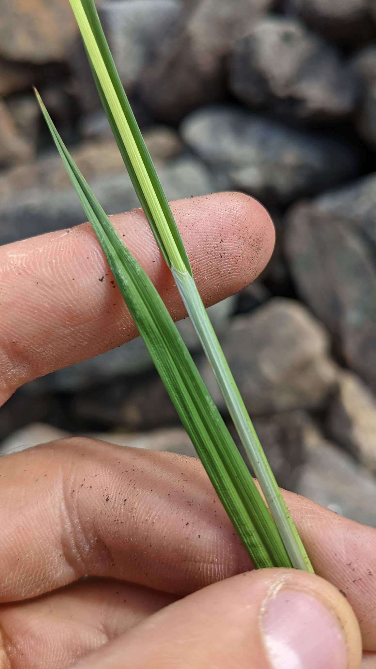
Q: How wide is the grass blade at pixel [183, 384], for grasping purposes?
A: ~0.2 inches
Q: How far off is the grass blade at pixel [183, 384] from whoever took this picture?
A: ~4.3 inches
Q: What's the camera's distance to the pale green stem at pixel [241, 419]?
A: ~4.3 inches
